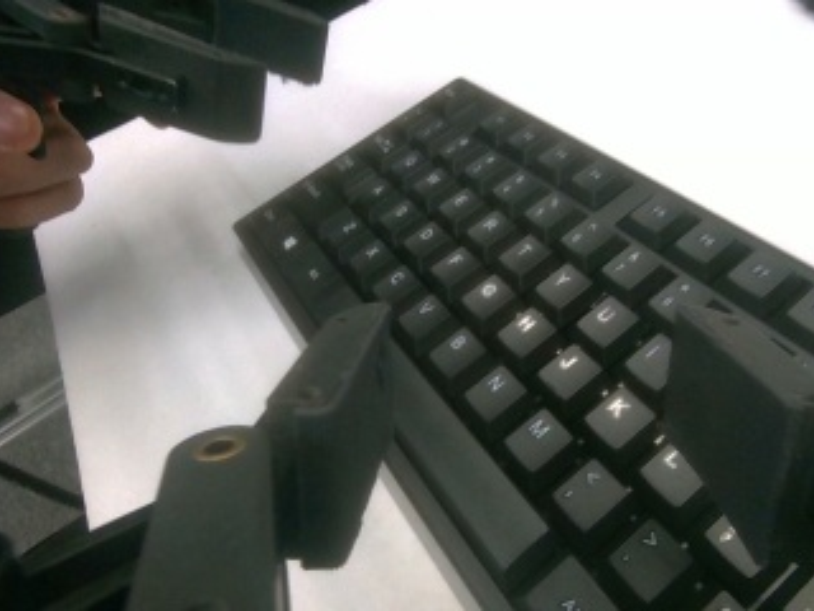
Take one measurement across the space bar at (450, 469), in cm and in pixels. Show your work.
Physical span ≈ 1.6 cm
Opposite edges: (431, 484), (479, 448)
Span in the image = √((479 - 431)² + (484 - 448)²) = 60 px
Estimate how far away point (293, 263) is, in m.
0.210
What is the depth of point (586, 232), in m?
0.180
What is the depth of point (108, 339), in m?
0.233
